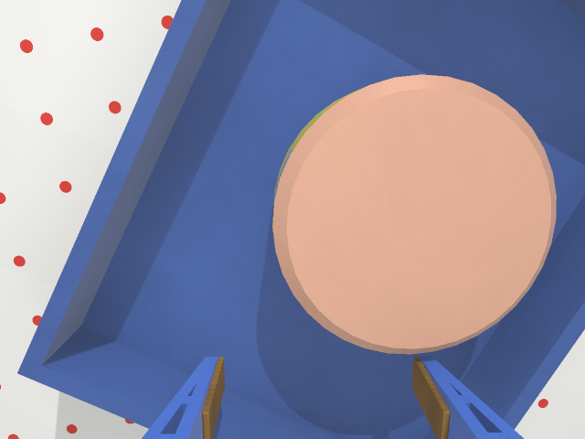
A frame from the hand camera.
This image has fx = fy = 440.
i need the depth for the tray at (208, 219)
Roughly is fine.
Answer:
about 16 cm
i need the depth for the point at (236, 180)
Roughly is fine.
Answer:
about 16 cm
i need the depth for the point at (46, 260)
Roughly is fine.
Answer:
about 16 cm
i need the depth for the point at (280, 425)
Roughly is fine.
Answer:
about 17 cm
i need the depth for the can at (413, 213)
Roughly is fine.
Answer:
about 13 cm
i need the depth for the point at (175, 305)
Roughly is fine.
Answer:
about 17 cm
